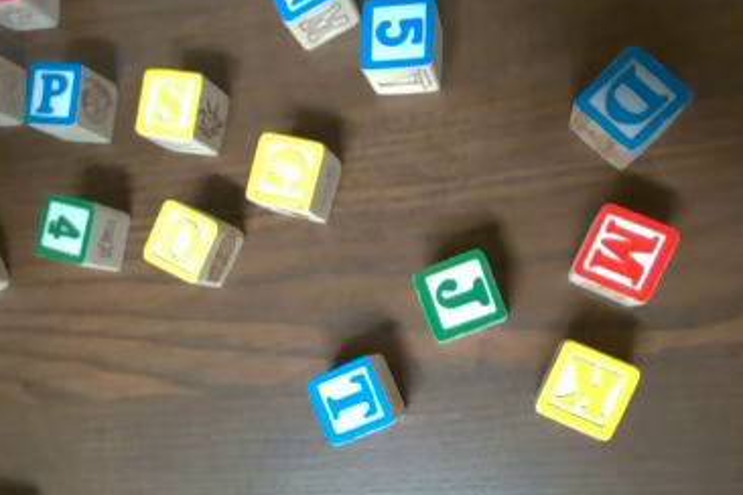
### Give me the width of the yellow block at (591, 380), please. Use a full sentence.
To grasp the yellow block at (591, 380), the gripper must open about 3.1 cm.

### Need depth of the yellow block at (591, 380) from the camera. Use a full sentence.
The camera sees the yellow block at (591, 380) at a depth of 25.1 cm.

